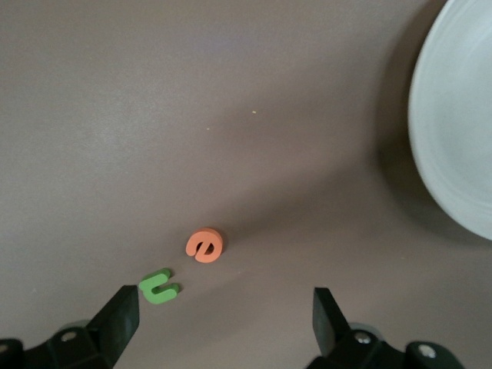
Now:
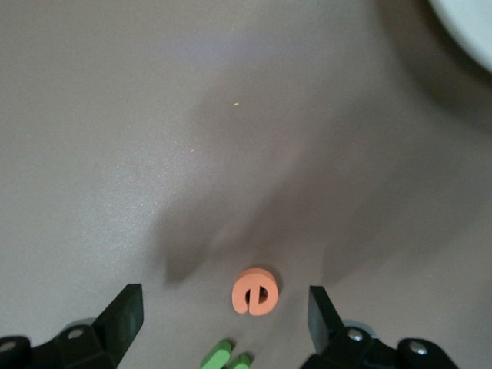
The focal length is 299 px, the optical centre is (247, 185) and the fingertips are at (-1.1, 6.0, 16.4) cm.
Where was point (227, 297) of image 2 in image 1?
[184, 241]
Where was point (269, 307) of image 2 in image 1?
[210, 259]
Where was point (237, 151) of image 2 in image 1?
[241, 146]
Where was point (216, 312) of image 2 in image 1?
[170, 247]
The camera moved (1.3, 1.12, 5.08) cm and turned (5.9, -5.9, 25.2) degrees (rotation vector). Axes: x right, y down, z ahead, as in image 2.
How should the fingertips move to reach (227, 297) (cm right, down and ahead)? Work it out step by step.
Same point in image 1: (184, 241)
Lens distortion: small
Without the rotation = (184, 241) rotated by (-5.9, 5.9, -25.2) degrees = (250, 287)
Parallax in x = 250 - 227 = 23 px
Pixels from centre = 250 - 247 = 3 px
Depth = (focal length * move right - pixels from centre * move ahead) / parallax = (299 * 1.3 - 3 * 5.08) / 23 = (388.7 - 15.24) / 23 = 373.46 / 23 = 16.2 cm
Right of the camera = (x - centre x) * depth / focal length = (227 - 247) * 16.2 / 299 = -1.1 cm
Down from the camera = (y - centre y) * depth / focal length = (297 - 185) * 16.2 / 299 = 6.1 cm
From the fingertips = (right, down, depth) - fingertips = (-1.1, 6.1, 16.2) - (-1.1, 6.0, 16.4) = (0.0, 0.1, -0.2) cm
Would the fingertips close on that exact spot? yes
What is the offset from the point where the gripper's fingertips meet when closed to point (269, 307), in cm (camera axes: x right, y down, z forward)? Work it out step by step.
Same point in image 1: (210, 259)
Lens distortion: small, but the point shifts too little to triangulate reliably
Estimated depth: about 16.6 cm
Right of the camera = (x - centre x) * depth / focal length = (269 - 247) * 16.6 / 299 = 1.2 cm
Down from the camera = (y - centre y) * depth / focal length = (307 - 185) * 16.6 / 299 = 6.8 cm
From the fingertips = (right, down, depth) - fingertips = (1.2, 6.8, 16.6) - (-1.1, 6.0, 16.4) = (2.3, 0.8, 0.2) cm
Would the fingertips close on that exact spot? maybe
